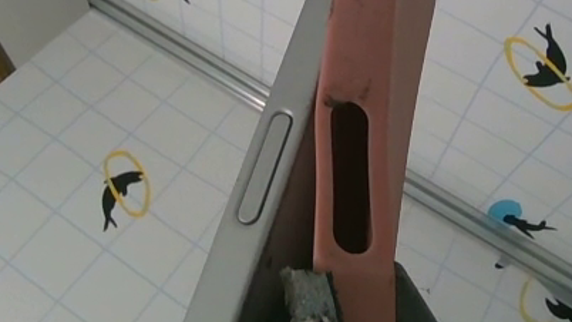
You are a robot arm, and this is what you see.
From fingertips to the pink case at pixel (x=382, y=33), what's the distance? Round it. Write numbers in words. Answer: two inches
